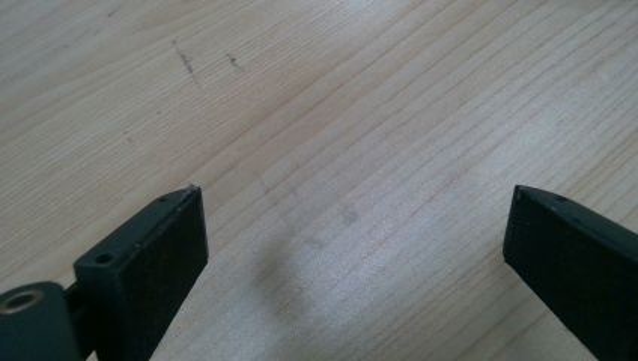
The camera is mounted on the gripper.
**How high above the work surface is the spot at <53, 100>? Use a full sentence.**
Relative to the work surface, the height of the spot at <53, 100> is 0.0 inches.

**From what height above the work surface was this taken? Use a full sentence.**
The camera is 4.9 inches above the work surface.

